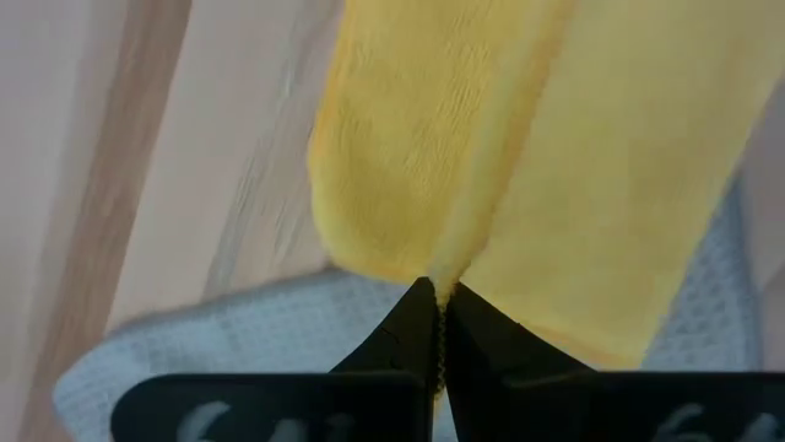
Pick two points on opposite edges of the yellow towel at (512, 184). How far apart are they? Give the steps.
Real span ~ 16.2 cm
Edges: (313, 184), (724, 184)
Span in the image = 724 - 313 = 411 px
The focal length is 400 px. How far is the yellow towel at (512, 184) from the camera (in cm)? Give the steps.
Depth = focal length * real span / span in the image = 400 * 16.2 / 411 = 15.8 cm
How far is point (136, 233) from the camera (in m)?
0.19
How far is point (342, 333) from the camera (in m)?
0.19
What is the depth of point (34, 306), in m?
0.22
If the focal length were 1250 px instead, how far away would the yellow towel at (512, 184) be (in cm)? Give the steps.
Depth = focal length * real span / span in the image = 1250 * 16.2 / 411 = 49.3 cm
